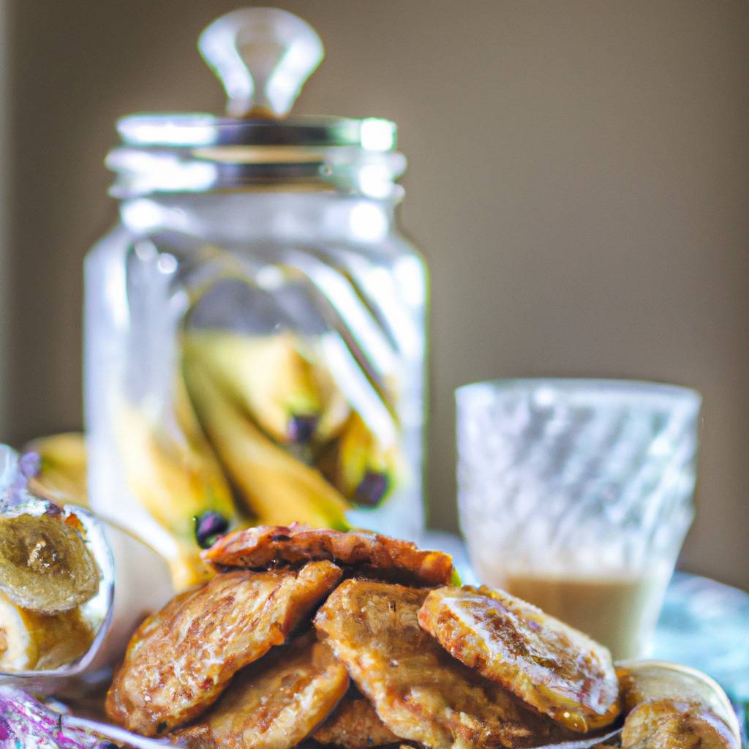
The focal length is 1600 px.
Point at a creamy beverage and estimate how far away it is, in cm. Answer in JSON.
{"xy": [592, 603], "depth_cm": 59.4}
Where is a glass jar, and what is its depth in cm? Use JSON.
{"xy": [255, 314], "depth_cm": 63.4}
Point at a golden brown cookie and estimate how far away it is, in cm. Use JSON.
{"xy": [333, 549], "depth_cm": 46.2}
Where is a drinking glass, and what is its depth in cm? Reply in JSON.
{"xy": [580, 496], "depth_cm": 60.8}
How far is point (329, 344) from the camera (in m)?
0.635
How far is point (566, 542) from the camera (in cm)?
60.9
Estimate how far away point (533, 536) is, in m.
0.612
